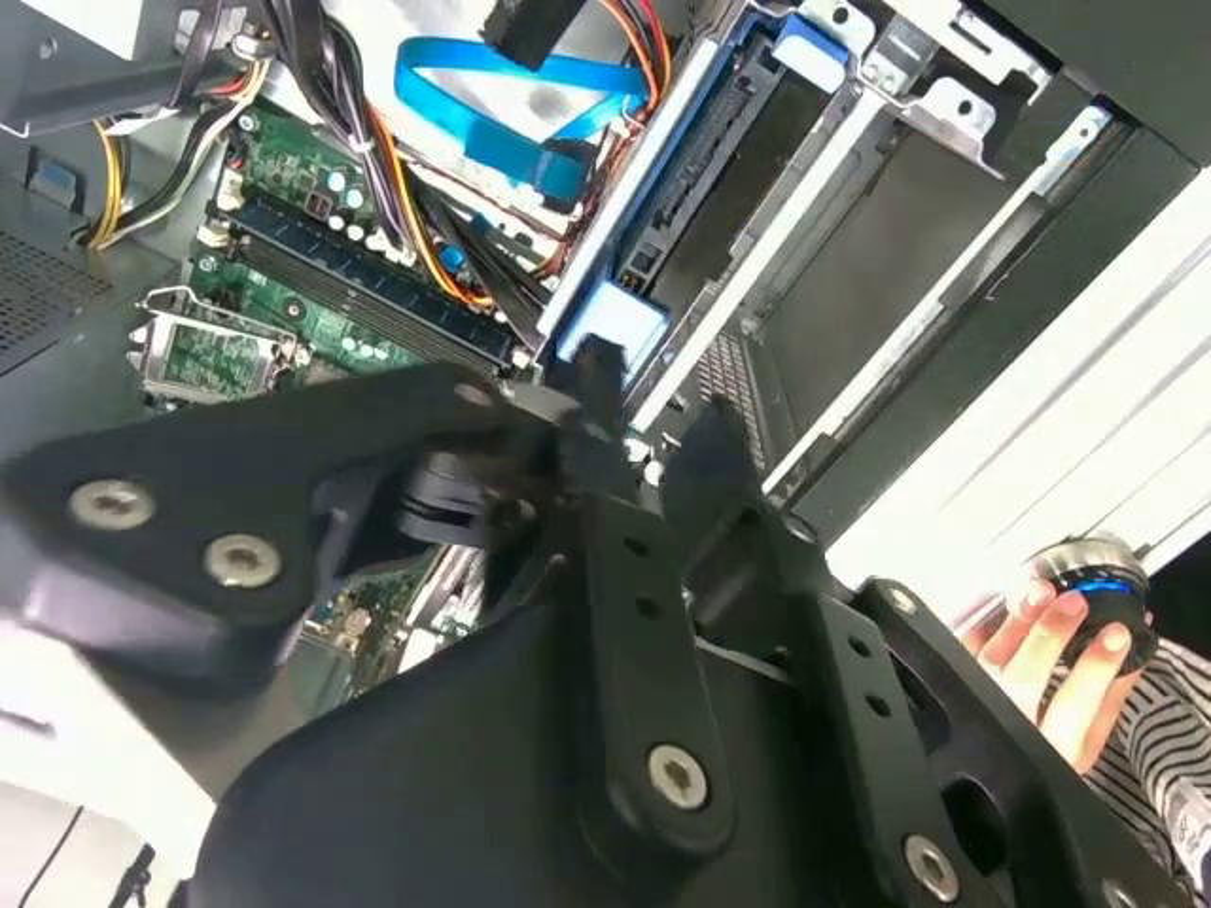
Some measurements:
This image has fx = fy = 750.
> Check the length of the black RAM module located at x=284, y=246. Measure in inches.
~5.2 inches.
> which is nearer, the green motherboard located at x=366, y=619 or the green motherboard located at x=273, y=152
The green motherboard located at x=273, y=152.
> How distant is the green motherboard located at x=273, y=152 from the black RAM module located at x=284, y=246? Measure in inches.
~1.7 inches.
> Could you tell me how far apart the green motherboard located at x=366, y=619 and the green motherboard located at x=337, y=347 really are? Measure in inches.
~6.6 inches.
